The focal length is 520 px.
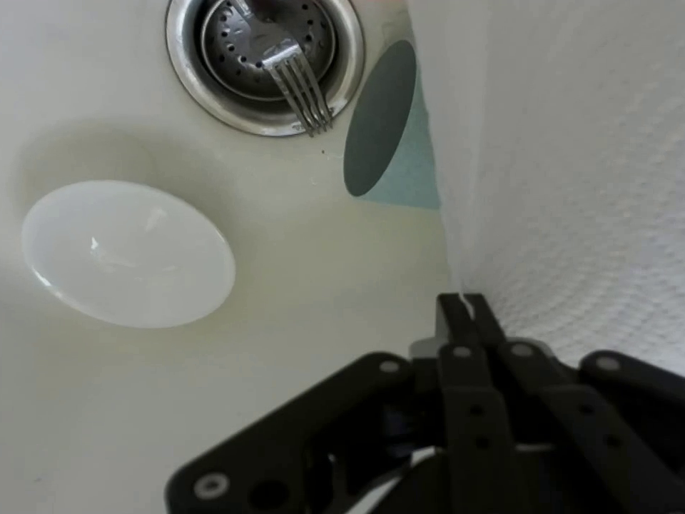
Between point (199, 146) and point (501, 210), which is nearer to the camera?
point (501, 210)

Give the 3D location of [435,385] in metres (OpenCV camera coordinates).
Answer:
(0.022, 0.030, 0.120)

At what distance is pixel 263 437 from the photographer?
3.77 inches

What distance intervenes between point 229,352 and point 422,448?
365mm

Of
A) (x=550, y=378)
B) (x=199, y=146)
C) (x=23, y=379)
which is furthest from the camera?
(x=23, y=379)

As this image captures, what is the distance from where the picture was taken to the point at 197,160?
36.2 cm

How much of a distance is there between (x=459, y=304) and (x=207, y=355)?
1.169 ft

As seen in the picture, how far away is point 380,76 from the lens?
30.0cm

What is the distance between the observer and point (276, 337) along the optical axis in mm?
466

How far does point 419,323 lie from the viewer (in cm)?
45.6

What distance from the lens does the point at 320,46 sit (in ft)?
1.028

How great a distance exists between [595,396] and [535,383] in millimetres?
12

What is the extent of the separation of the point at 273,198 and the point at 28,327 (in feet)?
0.709

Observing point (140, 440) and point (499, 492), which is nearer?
point (499, 492)

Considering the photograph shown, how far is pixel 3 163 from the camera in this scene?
0.349 m

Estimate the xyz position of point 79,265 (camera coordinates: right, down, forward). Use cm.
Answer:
(-18.8, 0.6, 38.6)

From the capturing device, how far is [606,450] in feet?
0.271
